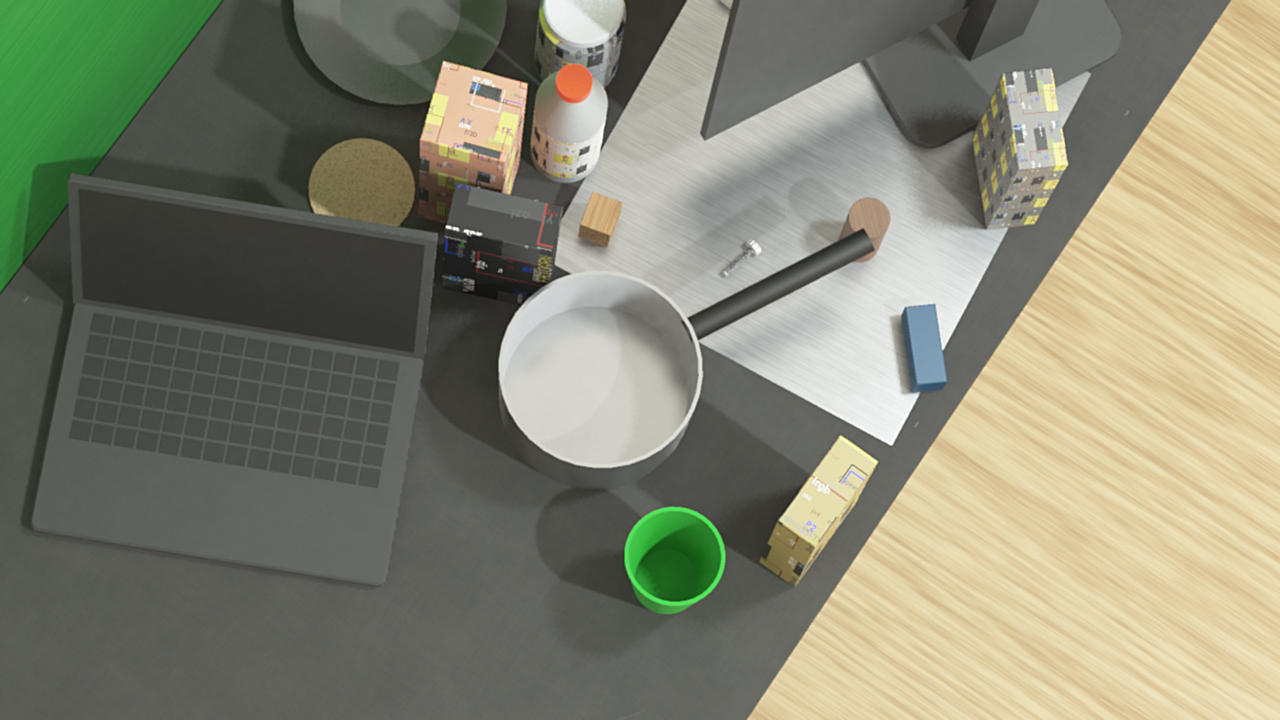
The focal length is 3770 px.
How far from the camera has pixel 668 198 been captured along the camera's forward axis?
3.285m

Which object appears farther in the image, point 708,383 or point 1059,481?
point 1059,481

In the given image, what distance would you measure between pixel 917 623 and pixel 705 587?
989 millimetres

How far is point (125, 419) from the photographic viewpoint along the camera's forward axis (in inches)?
125.64

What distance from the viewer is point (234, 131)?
128.98 inches

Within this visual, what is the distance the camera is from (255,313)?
319.3 cm

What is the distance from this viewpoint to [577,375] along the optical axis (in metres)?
3.235

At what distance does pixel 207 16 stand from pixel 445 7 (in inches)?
8.19

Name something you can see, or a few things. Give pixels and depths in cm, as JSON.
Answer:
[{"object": "box", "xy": [1019, 148], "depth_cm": 313.2}, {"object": "cup", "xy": [673, 559], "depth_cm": 319.9}]

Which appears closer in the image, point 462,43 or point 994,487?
point 462,43

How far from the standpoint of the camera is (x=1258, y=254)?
4.219 m

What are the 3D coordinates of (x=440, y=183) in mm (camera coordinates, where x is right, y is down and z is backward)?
(-167, -148, -3159)

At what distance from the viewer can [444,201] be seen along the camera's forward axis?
10.512 feet

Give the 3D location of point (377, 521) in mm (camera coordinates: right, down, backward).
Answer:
(-221, 136, -3183)

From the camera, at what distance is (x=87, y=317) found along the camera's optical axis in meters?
3.213

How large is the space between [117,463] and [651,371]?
1.512 ft

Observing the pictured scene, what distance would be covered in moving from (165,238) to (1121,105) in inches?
33.67
